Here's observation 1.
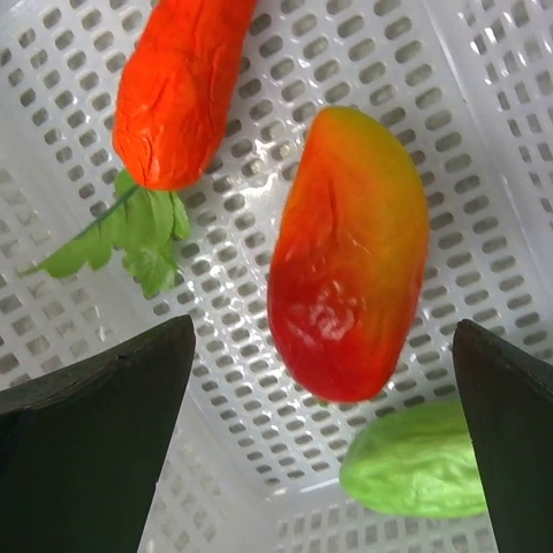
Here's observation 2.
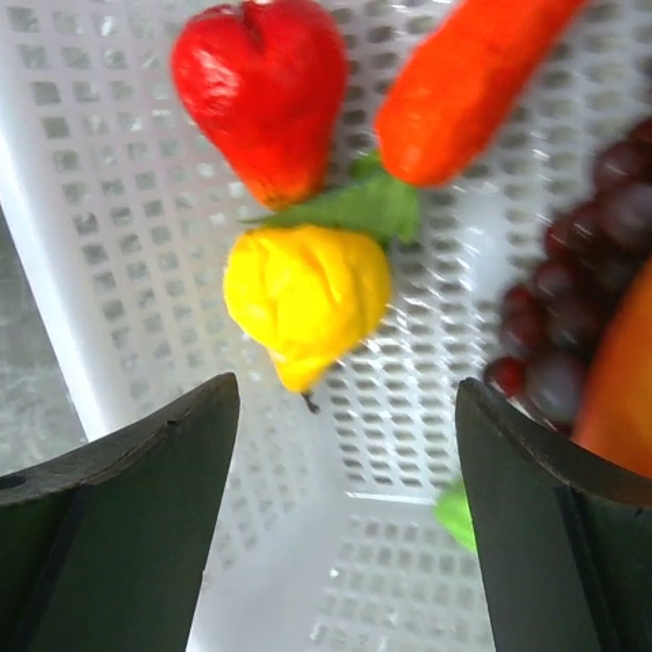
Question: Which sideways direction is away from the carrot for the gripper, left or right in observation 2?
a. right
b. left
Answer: b.

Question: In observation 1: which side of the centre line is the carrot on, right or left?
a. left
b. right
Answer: a.

